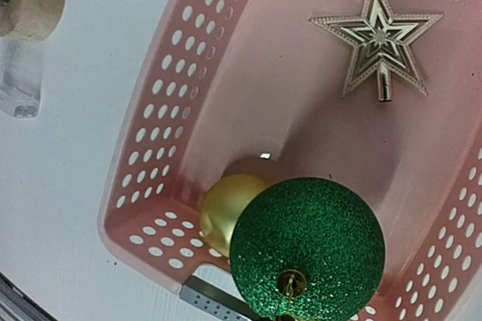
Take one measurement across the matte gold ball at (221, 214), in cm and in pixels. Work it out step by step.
Actual span ~ 4.9 cm
Edges: (207, 242), (244, 174)
Span in the image = sqrt((244 - 207)**2 + (242 - 174)**2) = 77 px
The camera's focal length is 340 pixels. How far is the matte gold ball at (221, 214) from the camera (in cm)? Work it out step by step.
Distance = focal length * actual span / span in the image = 340 * 4.9 / 77 = 21.6 cm
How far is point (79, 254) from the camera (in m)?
0.30
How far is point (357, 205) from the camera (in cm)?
14.3
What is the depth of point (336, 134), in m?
0.23
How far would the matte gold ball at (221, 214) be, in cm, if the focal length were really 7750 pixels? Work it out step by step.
Distance = focal length * actual span / span in the image = 7750 * 4.9 / 77 = 493.2 cm
